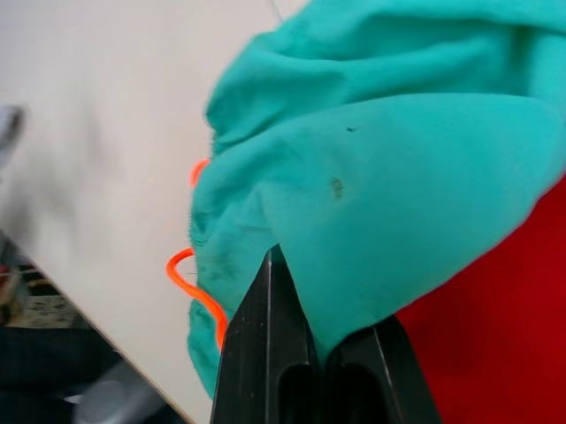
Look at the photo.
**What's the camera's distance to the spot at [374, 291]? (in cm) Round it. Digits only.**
6

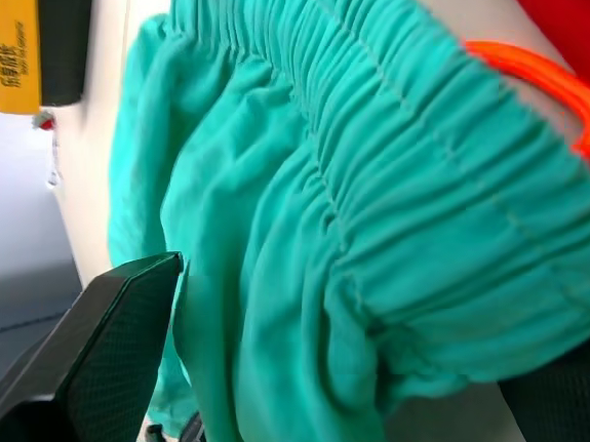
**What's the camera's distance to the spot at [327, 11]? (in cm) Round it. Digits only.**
7

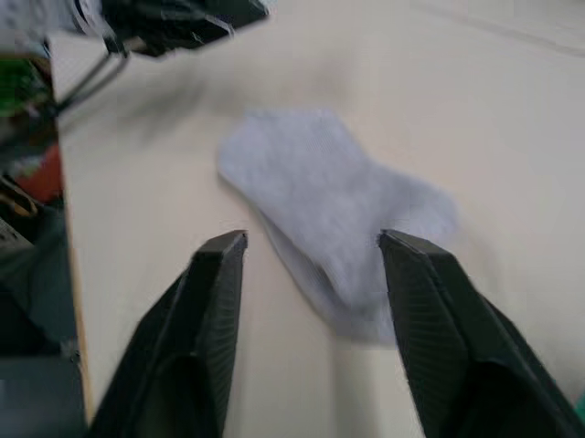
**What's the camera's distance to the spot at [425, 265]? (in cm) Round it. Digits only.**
7

